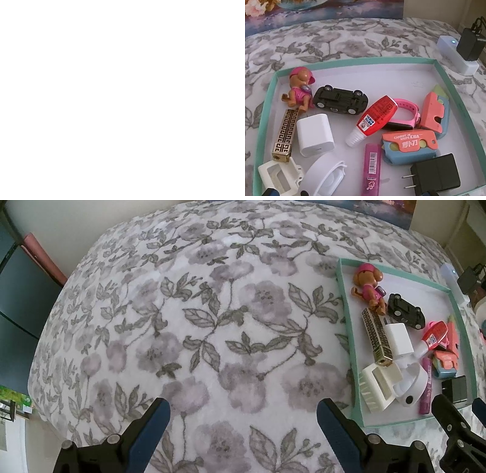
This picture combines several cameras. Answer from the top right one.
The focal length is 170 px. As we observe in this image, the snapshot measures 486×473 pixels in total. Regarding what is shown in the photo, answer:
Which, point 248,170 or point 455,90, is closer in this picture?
point 248,170

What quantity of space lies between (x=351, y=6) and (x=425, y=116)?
1.266 feet

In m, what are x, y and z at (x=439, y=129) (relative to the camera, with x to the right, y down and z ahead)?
(0.097, 0.036, 0.206)

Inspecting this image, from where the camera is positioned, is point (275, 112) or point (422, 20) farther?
point (422, 20)

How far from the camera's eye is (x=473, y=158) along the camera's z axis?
19.7cm

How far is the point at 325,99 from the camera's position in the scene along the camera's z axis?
225 millimetres

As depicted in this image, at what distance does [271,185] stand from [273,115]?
11.7 centimetres

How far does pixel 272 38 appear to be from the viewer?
40.7cm

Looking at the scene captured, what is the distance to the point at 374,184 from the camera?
167mm

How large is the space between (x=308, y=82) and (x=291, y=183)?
0.495ft

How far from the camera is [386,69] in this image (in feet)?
0.98

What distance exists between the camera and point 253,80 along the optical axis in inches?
11.58

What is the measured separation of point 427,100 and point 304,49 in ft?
0.91

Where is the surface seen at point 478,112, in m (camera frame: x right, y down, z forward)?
(0.207, 0.012, 0.262)

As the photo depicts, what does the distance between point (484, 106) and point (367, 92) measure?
0.747 ft

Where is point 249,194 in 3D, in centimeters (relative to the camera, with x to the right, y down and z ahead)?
(-15.1, 11.7, 15.5)

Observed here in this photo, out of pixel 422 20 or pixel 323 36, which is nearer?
pixel 323 36

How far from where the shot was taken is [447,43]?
1.159ft

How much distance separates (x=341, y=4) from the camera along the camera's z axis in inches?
17.17

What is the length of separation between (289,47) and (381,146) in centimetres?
31.3

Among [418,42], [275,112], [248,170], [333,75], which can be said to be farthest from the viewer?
[418,42]

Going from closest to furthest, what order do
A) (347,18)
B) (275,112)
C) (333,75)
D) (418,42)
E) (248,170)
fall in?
(248,170) → (275,112) → (333,75) → (418,42) → (347,18)

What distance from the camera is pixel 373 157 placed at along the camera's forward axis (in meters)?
0.19
